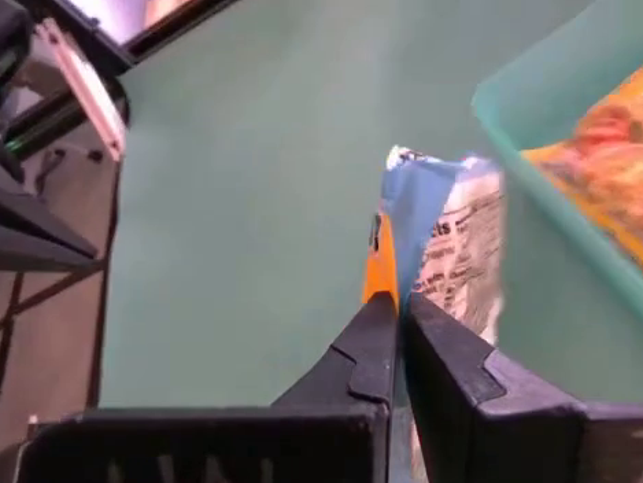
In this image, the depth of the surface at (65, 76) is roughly 49.1 centimeters.
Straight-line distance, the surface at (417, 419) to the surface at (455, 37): 33.2 centimeters.
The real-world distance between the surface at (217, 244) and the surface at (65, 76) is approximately 28.0 centimeters.
